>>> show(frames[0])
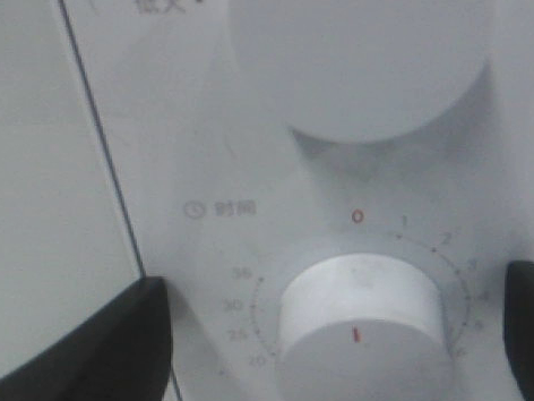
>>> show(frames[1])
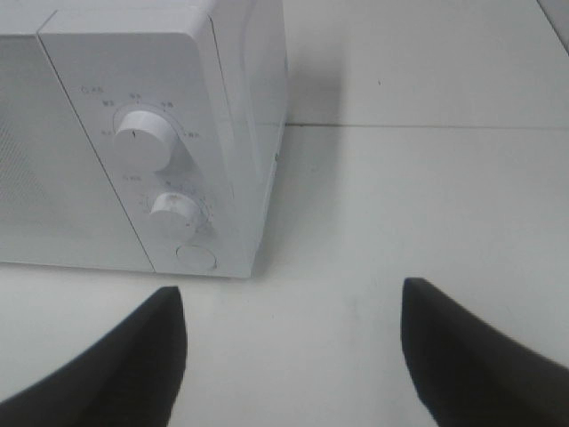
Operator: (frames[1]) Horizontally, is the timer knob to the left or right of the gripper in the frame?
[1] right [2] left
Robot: [2]
